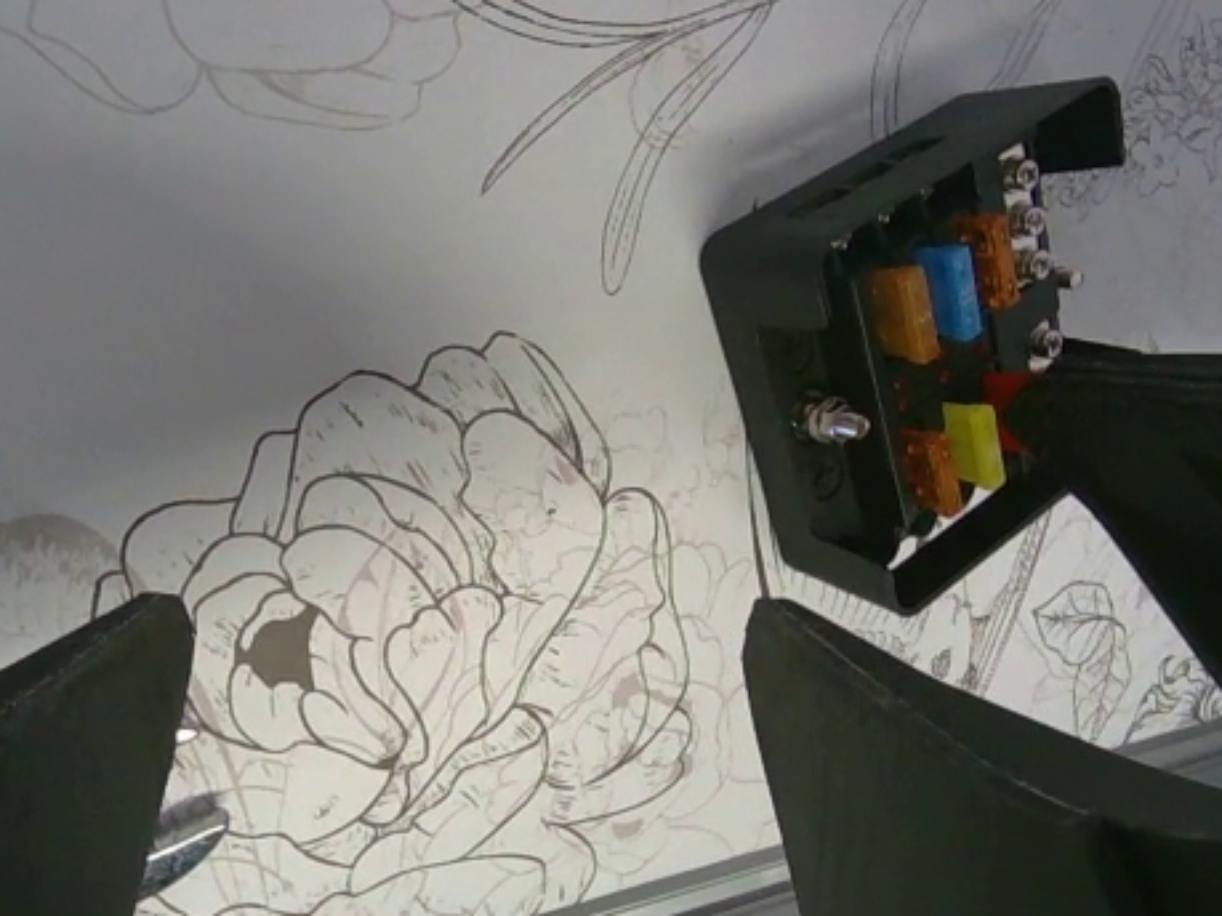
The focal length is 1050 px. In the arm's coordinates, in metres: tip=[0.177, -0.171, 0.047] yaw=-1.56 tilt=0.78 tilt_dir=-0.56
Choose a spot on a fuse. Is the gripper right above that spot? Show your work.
Fuse: pixel (895, 286)
Where the gripper would land: (325, 539)
Error right in the image ≈ 0.104 m
Error up in the image ≈ 0.043 m
Image right, in the arm's axes = (cos(yaw), sin(yaw)) = (cos(-1.56), sin(-1.56)) = (0.011, -1.000)
Image up, in the arm's axes = (-sin(yaw), cos(yaw)) = (1.000, 0.011)
Move = error right · image right + error up · image up = 0.104 · (0.011, -1.000) + 0.043 · (1.000, 0.011) = (0.044, -0.104) m
Goal = tip + move = (0.177, -0.171) + (0.044, -0.104) = (0.221, -0.275) m
Distance to move = √(0.044² + (-0.104)²) = 0.113 m
Lined up (within 0.02 m)? 0.113 ≥ 0.02, so no
